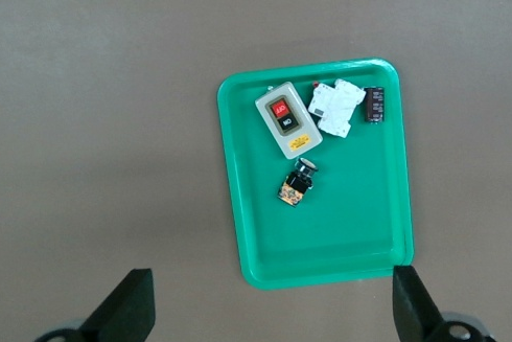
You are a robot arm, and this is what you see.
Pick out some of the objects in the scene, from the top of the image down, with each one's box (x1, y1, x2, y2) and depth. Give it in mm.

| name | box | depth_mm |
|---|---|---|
| green plastic tray | [217, 59, 414, 290] | 634 |
| white circuit breaker | [308, 79, 366, 138] | 580 |
| black cylindrical capacitor | [365, 87, 385, 122] | 587 |

